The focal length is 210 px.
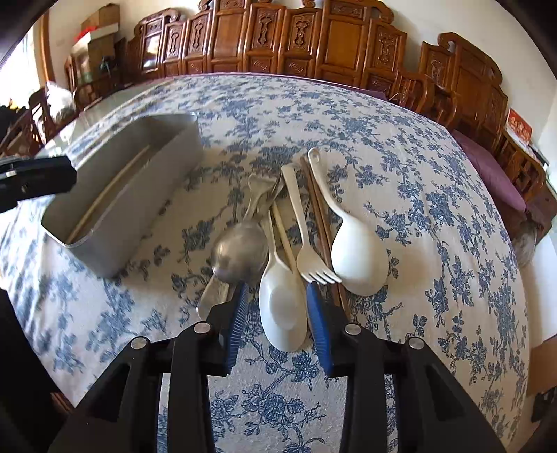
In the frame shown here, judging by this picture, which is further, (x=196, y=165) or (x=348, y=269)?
(x=196, y=165)

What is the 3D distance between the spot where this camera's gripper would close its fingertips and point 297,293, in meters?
0.016

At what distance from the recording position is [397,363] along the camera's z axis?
6.0 centimetres

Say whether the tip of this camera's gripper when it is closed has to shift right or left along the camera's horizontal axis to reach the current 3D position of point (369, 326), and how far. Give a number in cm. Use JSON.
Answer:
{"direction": "right", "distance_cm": 6.8}

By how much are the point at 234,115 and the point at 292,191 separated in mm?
229

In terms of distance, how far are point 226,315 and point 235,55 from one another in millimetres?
1458

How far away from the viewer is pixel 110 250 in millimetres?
134

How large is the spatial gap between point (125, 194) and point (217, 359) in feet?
0.482

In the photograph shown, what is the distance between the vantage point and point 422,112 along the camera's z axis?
51.6 centimetres

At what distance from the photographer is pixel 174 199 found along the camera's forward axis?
205 millimetres

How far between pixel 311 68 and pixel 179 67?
939mm

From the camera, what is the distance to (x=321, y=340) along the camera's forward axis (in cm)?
7.8

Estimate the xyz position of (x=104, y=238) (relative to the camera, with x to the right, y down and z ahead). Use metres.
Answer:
(-0.132, 0.002, 0.125)

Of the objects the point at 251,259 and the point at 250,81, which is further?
the point at 250,81

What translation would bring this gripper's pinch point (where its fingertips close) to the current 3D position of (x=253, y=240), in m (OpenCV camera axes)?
(-0.019, -0.032, 0.036)

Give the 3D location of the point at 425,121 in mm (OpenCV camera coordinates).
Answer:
(428, -328, 442)

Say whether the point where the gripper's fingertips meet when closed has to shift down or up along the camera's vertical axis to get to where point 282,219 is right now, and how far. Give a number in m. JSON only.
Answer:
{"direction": "up", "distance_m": 0.051}

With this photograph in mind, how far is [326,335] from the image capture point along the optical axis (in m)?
0.075

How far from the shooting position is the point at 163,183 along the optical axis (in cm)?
18.8

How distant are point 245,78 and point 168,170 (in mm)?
520

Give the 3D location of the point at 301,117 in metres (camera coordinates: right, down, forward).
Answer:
(0.043, -0.208, 0.337)

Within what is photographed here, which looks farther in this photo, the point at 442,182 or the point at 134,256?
the point at 442,182

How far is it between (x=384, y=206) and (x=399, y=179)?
72 mm

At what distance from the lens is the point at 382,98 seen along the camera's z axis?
82.7cm

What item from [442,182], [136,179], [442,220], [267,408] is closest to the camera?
[267,408]

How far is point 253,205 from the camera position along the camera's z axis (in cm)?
20.1

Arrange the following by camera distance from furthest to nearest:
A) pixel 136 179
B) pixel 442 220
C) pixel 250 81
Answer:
pixel 250 81, pixel 442 220, pixel 136 179
